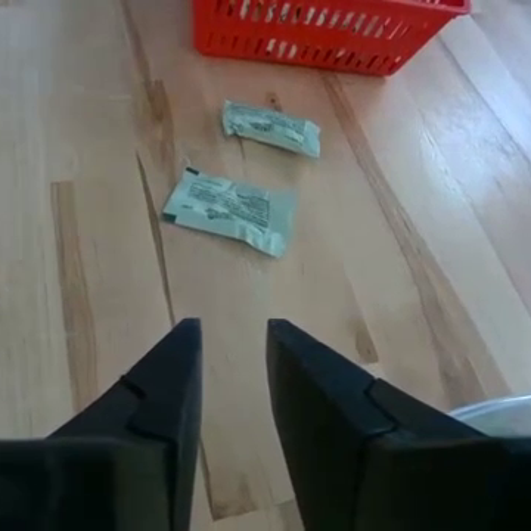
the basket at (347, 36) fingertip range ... 223 mm
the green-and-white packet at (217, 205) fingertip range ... 129 mm
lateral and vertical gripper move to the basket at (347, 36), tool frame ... right: 71 mm, up: 80 mm
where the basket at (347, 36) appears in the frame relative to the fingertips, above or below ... above
